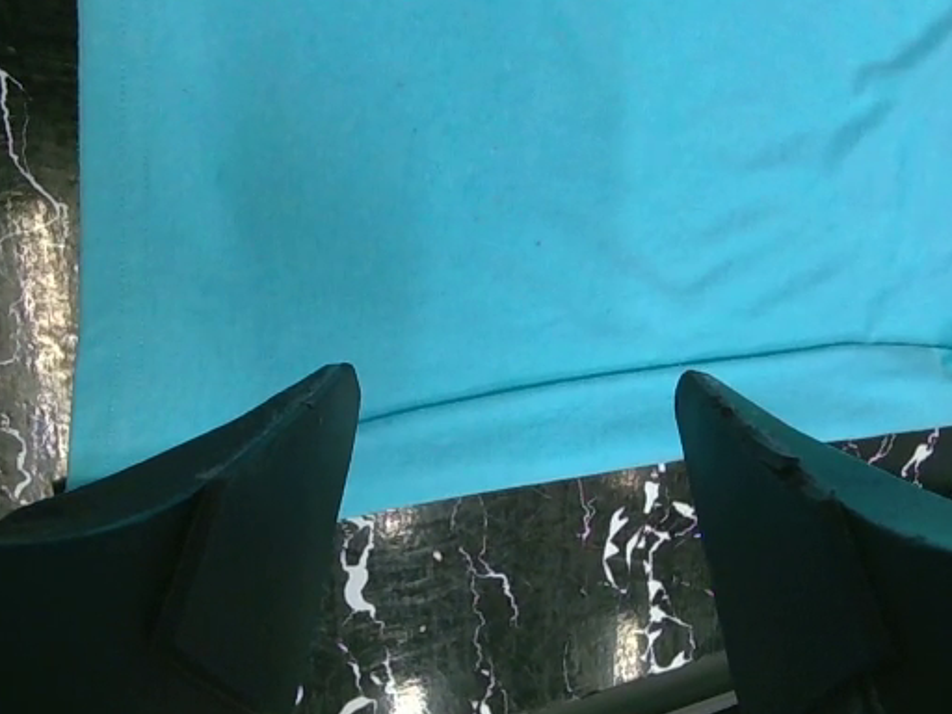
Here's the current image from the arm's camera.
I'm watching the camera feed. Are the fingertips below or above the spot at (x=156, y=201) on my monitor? Below.
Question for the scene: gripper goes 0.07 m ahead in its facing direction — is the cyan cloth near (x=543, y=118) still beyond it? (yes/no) Yes.
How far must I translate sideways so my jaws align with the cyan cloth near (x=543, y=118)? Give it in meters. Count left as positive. -0.008
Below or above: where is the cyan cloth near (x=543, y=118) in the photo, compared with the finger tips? Above.
